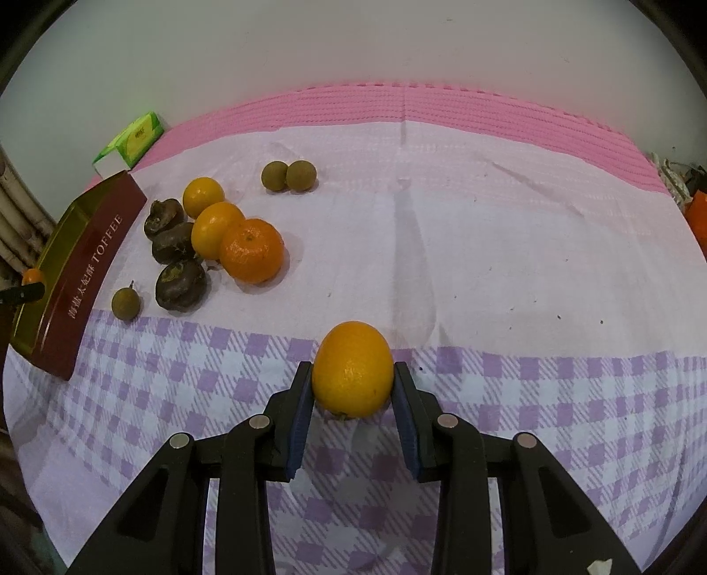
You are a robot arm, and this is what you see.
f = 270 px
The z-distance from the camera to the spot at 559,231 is 15.6 cm.
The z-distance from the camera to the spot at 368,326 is 12.0 cm.
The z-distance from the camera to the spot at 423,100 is 27.1 cm.
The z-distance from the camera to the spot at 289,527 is 9.3 cm.
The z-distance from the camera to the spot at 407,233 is 16.6 cm.
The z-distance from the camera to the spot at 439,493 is 9.6 cm.
